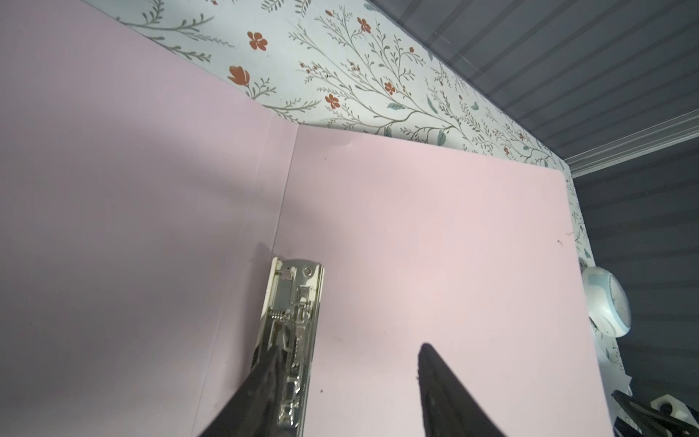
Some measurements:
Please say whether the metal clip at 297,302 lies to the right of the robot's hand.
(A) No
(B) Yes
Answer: (A)
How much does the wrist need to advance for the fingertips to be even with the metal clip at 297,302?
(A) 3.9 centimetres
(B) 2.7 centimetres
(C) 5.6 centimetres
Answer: (C)
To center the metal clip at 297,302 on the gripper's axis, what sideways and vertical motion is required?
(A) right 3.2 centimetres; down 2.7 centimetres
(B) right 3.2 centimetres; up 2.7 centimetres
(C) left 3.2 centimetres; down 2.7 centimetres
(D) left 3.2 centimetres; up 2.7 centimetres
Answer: (C)
